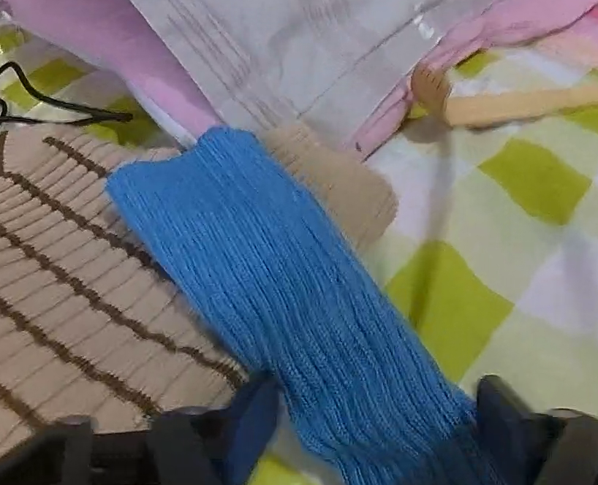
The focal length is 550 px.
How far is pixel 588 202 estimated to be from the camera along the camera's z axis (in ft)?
0.835

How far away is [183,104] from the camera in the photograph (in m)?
0.267

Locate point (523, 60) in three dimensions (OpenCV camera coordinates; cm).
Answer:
(17.4, -14.7, 39.1)

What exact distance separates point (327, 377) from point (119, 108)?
0.233 metres

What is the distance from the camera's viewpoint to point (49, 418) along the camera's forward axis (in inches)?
5.48

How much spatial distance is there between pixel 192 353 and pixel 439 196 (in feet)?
0.466

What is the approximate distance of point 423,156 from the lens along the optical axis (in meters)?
0.278

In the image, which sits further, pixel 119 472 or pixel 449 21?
pixel 449 21

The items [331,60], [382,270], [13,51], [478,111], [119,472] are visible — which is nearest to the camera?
[119,472]

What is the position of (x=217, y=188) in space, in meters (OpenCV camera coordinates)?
(-0.030, -0.020, 0.198)

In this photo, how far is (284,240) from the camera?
0.180m

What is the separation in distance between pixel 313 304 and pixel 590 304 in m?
0.124

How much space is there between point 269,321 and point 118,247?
7.2 cm

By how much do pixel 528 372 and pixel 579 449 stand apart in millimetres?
116

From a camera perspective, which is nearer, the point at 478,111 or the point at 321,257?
the point at 321,257

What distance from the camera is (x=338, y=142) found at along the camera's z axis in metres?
0.258

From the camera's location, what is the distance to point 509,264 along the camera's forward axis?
0.737 feet

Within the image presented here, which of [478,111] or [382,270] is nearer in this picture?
[382,270]

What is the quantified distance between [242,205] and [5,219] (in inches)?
4.08

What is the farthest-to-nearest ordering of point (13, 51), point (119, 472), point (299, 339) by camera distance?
1. point (13, 51)
2. point (299, 339)
3. point (119, 472)

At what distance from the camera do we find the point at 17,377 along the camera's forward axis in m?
0.147

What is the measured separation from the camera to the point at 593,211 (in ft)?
0.818

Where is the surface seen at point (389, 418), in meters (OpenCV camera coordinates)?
(0.025, 0.050, 0.148)
